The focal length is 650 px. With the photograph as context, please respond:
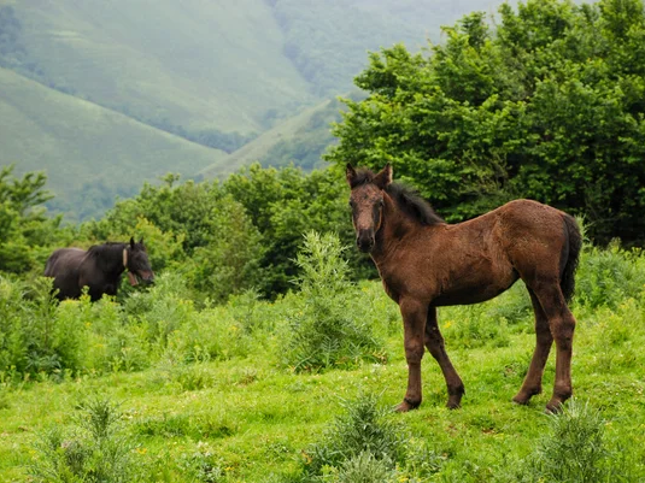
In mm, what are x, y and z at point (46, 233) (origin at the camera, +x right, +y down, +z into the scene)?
(-23578, -721, 55651)

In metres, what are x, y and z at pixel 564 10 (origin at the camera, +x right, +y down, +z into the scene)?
(11.90, -11.36, 31.72)

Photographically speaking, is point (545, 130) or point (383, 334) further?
point (545, 130)

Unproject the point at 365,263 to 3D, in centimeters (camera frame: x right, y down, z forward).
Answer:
(230, 115, 3435)

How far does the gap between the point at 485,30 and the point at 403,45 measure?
14.7ft

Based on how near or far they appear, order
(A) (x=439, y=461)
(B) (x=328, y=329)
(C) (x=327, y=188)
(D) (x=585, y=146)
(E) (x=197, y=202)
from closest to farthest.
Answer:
(A) (x=439, y=461)
(B) (x=328, y=329)
(D) (x=585, y=146)
(C) (x=327, y=188)
(E) (x=197, y=202)

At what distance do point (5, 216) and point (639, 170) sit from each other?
46707 mm

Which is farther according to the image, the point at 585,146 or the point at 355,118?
the point at 355,118

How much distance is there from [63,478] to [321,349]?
566 cm

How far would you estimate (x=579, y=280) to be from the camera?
532 inches

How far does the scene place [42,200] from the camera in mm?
66672

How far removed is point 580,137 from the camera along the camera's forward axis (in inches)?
1030

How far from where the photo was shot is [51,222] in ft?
195

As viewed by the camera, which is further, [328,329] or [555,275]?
[328,329]

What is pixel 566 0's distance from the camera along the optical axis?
3256 cm

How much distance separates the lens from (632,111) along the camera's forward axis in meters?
26.4

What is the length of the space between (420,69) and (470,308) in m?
23.5

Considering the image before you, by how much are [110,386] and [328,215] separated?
29.4 meters

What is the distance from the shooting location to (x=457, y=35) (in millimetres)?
32276

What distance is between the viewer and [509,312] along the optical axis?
13165 millimetres

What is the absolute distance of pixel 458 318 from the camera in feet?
40.8

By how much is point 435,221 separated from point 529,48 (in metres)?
26.7

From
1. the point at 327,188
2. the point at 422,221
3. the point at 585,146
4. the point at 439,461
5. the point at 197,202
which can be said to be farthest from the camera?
the point at 197,202
